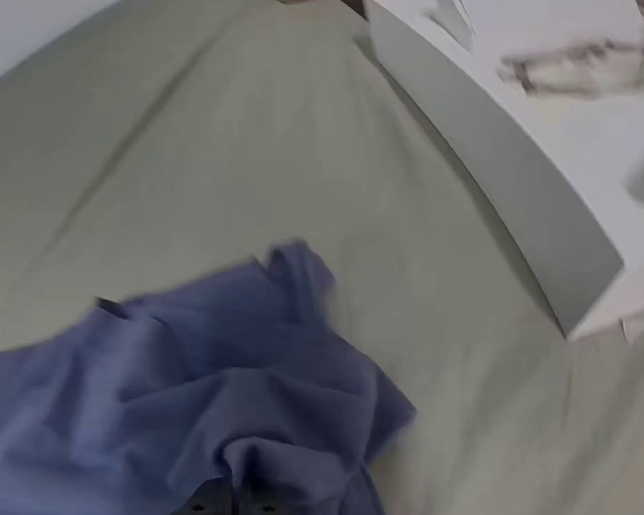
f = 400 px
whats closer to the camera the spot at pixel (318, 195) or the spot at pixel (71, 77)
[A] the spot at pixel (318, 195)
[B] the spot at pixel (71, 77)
A
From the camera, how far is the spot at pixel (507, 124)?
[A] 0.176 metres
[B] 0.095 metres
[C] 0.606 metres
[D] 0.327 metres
A
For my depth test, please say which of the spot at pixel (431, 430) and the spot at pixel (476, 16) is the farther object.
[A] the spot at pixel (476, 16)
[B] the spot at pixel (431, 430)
A
